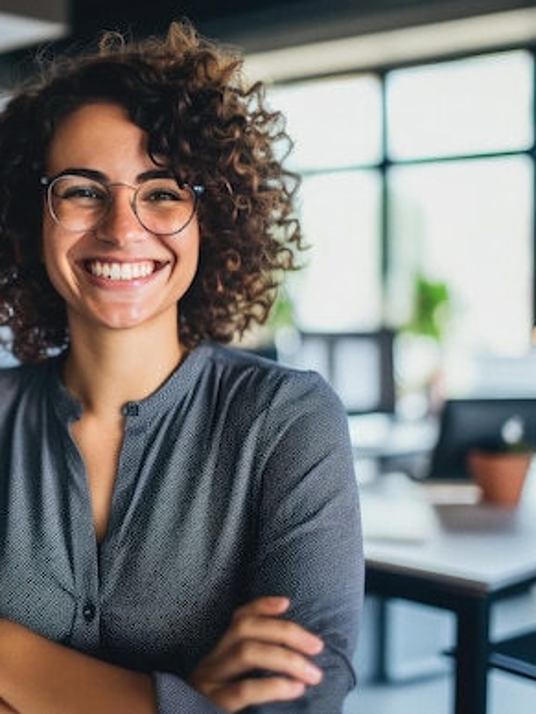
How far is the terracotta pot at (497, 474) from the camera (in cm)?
295.5
